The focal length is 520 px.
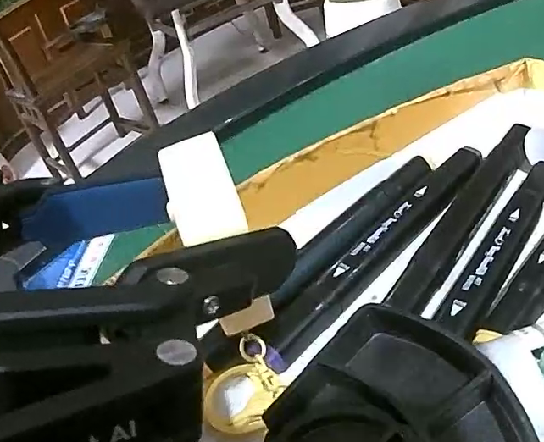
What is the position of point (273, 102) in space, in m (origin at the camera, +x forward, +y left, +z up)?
(0.355, 0.001, 0.081)

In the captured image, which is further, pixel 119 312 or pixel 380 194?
pixel 380 194

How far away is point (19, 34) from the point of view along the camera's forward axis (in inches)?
95.14

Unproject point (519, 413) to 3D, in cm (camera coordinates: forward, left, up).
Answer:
(9.0, -4.9, -3.8)

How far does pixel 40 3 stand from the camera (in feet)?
7.964

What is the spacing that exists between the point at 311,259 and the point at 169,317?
0.115m

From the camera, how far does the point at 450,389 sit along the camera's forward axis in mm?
102

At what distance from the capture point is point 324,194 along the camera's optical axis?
9.55 inches

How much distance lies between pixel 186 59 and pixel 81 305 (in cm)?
190.1

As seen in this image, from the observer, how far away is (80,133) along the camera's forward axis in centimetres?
238.3

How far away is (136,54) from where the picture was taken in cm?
224.8

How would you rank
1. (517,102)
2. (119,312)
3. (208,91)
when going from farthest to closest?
(208,91) → (517,102) → (119,312)

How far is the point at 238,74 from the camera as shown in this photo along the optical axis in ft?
7.854

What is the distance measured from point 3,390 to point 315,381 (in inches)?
2.67

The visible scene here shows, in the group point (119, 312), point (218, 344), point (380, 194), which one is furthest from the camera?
point (380, 194)

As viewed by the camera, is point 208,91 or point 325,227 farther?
point 208,91

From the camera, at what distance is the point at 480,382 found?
9.8cm

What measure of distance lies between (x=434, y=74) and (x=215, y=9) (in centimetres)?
217.4

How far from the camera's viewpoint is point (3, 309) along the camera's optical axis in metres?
0.087

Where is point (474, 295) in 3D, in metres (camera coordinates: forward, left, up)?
(0.173, -0.071, -0.025)

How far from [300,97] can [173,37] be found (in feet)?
6.745

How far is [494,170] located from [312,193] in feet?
0.278

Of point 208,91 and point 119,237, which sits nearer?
point 119,237
